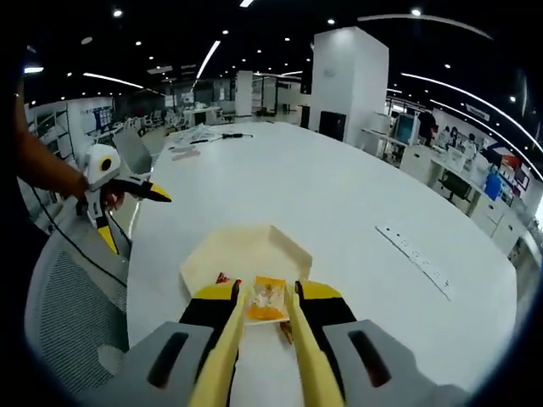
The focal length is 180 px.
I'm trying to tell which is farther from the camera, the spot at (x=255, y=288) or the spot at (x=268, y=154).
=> spot at (x=268, y=154)
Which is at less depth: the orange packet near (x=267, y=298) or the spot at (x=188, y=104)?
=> orange packet near (x=267, y=298)
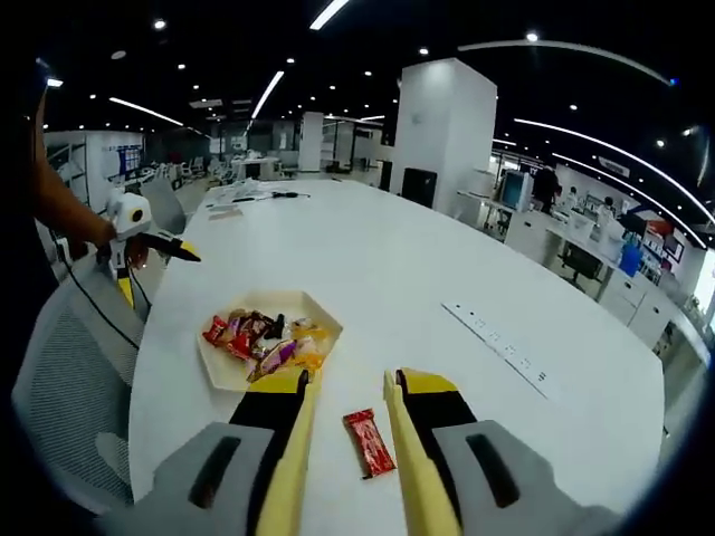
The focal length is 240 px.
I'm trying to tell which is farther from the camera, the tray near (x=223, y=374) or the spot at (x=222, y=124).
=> spot at (x=222, y=124)
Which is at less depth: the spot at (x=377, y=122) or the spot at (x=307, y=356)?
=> spot at (x=307, y=356)
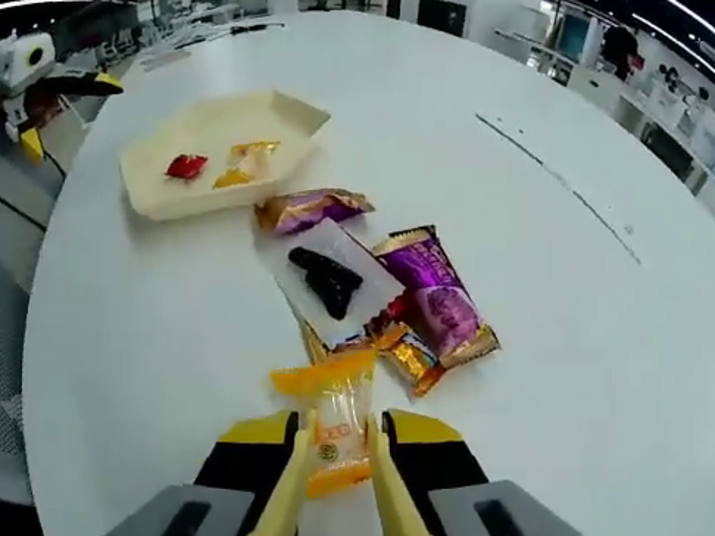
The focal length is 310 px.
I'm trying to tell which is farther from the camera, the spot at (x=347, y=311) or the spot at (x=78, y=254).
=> spot at (x=78, y=254)
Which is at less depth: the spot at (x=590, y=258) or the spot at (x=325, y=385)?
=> spot at (x=325, y=385)
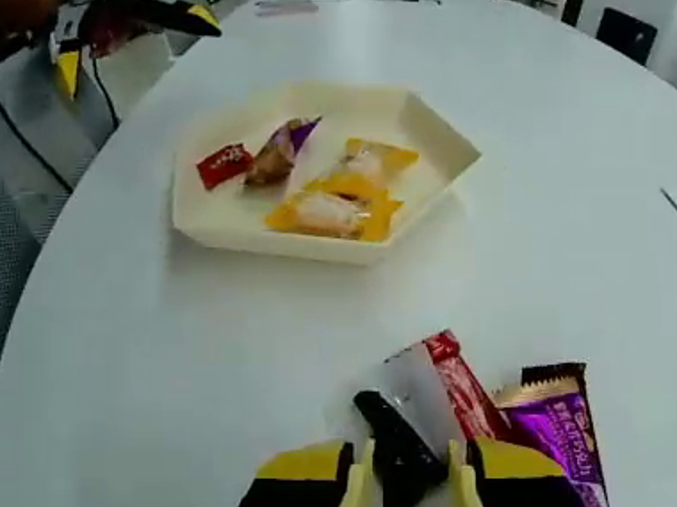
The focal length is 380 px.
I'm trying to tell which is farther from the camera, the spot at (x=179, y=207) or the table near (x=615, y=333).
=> spot at (x=179, y=207)
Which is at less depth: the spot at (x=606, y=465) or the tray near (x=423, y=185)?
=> spot at (x=606, y=465)
